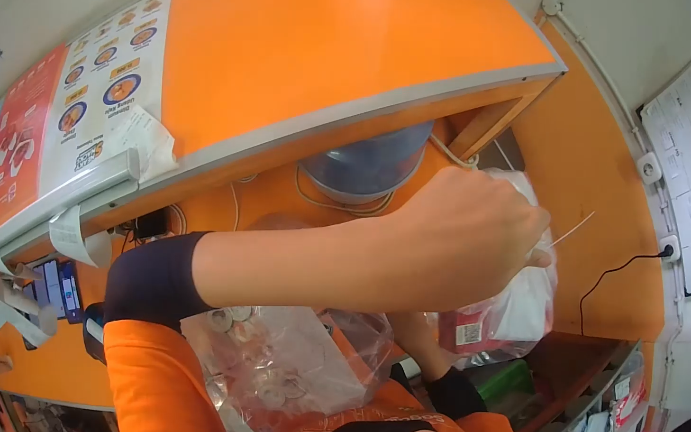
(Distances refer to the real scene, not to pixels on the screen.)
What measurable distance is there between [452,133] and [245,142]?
55.5 cm

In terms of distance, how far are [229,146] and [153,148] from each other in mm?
77

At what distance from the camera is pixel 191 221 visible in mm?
563

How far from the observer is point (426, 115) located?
29.4cm

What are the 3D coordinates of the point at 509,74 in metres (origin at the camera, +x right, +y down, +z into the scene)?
(0.193, -0.156, 0.266)

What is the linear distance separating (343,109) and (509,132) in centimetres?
112.5

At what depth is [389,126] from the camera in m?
0.292

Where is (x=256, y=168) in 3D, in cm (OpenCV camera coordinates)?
(-8.9, -4.7, 27.8)

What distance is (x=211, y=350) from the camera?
0.293 metres

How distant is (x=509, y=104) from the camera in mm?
374

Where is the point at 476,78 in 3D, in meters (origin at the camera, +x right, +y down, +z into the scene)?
(0.140, -0.139, 0.257)

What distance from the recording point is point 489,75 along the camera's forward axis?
0.851ft

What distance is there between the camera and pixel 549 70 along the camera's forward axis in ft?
0.907

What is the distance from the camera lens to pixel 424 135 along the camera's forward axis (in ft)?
1.185

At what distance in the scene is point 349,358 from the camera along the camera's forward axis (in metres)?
0.302
